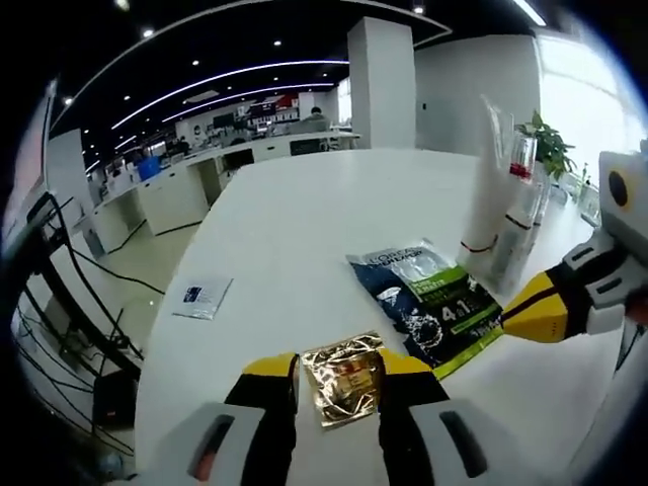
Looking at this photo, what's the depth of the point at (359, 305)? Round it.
19 cm.
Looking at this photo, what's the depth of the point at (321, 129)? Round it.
293 cm.
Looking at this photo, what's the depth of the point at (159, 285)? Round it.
130 cm.
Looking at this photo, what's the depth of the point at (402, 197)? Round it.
39 cm.
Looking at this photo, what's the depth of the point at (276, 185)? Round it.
51 cm.
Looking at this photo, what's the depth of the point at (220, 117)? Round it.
357 cm.
